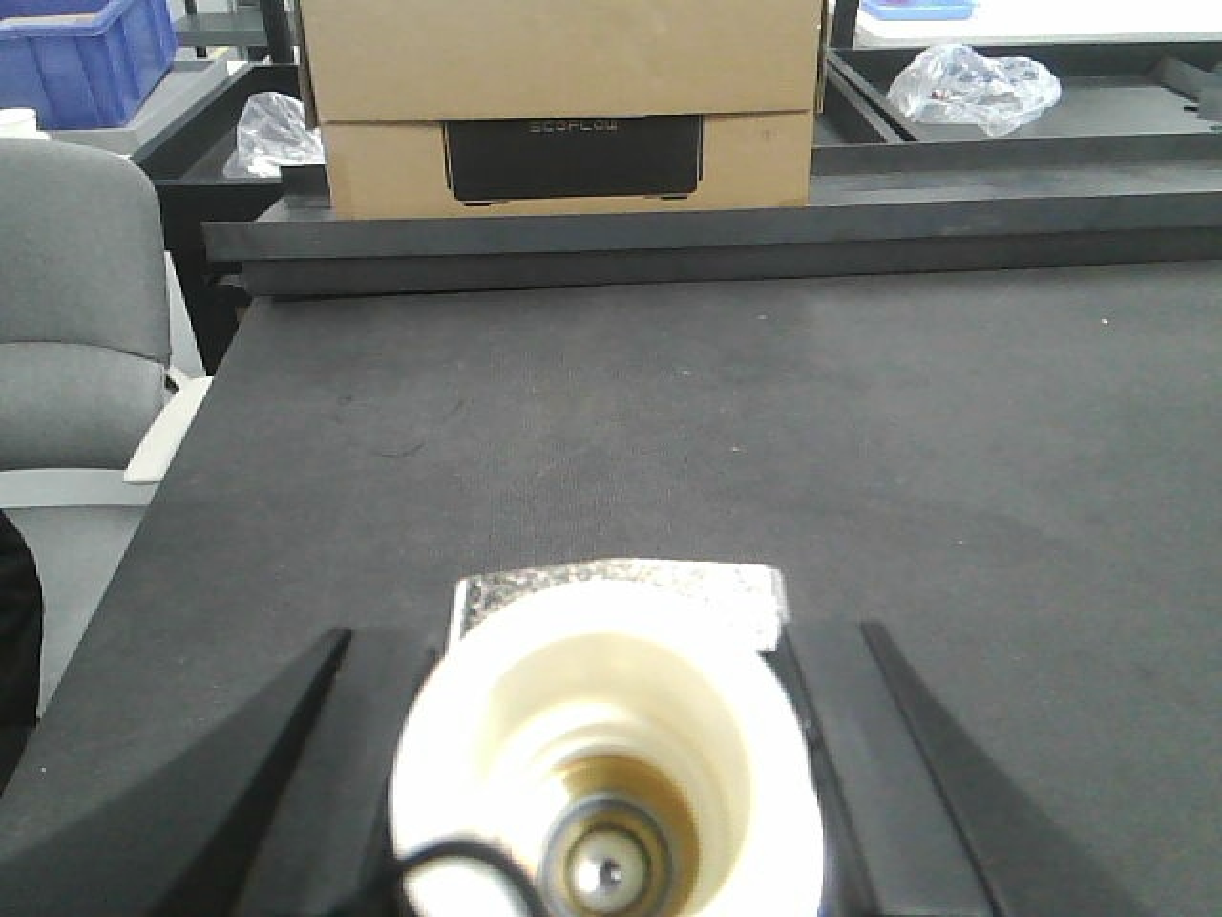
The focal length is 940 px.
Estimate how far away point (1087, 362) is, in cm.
83.5
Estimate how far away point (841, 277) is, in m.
0.967
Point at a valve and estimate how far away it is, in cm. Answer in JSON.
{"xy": [613, 746], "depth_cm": 10.9}
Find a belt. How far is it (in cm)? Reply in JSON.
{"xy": [762, 421], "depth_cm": 76.2}
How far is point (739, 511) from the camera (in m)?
0.667
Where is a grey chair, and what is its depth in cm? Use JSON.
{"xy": [79, 306], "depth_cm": 108.7}
